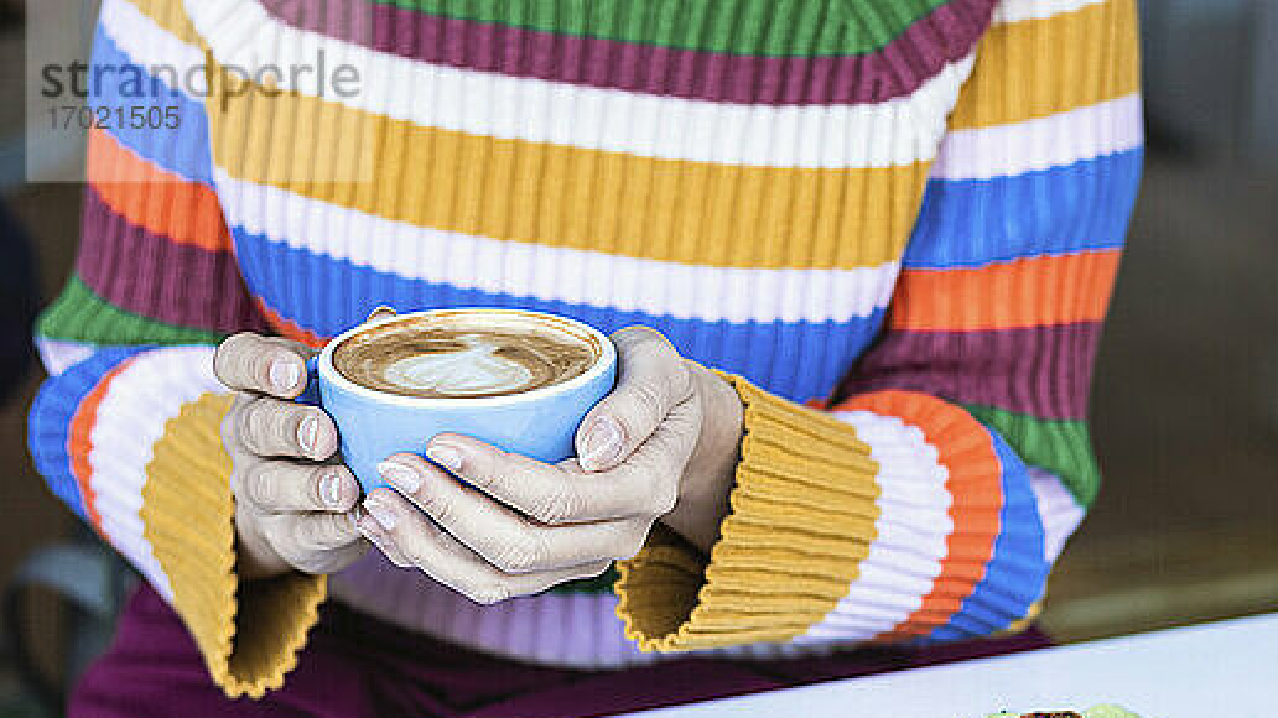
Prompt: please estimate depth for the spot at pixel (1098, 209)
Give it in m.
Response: 1.36 m

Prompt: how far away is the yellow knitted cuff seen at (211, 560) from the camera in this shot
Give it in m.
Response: 1.19 m

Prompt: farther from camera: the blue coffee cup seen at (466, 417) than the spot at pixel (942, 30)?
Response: no

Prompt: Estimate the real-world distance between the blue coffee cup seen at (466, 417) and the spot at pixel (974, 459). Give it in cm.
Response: 38 cm

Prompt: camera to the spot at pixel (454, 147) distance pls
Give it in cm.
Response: 130 cm

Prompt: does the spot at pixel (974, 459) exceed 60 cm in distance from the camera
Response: yes

